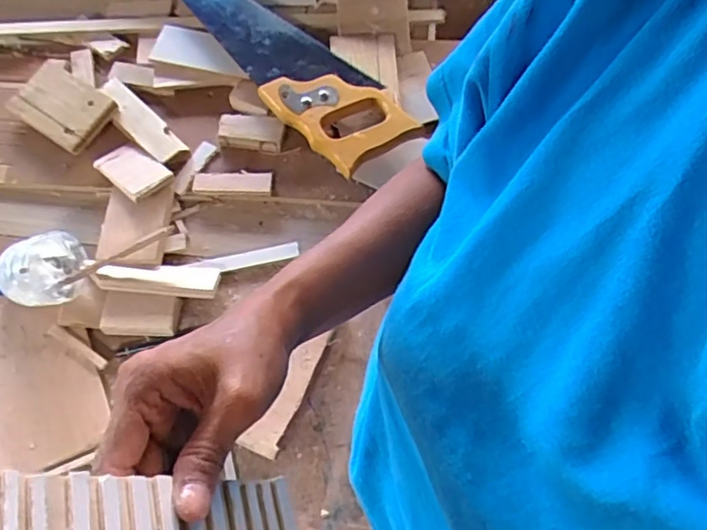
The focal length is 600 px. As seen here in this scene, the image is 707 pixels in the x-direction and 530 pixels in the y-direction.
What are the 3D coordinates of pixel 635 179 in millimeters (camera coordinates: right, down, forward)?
(97, -30, 214)

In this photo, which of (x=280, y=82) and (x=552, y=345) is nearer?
(x=552, y=345)

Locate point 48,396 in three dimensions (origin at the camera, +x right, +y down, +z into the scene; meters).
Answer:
(-0.275, 0.119, 0.525)

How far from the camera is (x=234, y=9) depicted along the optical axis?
2.271 feet

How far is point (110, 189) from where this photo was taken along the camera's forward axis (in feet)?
2.02

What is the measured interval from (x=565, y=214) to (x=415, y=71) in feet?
1.59

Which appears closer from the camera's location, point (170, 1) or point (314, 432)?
point (314, 432)

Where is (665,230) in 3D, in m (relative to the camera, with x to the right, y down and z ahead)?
(0.103, -0.011, 0.206)

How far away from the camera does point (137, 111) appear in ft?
2.12

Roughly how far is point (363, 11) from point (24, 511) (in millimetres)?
664

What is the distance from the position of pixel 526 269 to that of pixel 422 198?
0.437 ft

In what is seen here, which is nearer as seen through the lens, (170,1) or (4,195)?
(4,195)

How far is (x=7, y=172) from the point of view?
631mm

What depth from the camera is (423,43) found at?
0.71 metres

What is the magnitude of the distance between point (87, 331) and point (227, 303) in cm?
13.3

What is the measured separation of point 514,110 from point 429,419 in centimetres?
15.0

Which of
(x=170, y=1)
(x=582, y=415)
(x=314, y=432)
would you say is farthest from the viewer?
(x=170, y=1)

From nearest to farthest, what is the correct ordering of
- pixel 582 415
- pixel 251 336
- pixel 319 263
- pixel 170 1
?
1. pixel 582 415
2. pixel 251 336
3. pixel 319 263
4. pixel 170 1

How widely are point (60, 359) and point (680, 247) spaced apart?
0.52 meters

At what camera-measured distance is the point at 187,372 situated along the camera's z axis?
248mm

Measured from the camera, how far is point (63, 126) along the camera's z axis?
2.065 ft

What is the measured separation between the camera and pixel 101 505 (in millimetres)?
205

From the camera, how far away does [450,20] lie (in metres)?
0.73
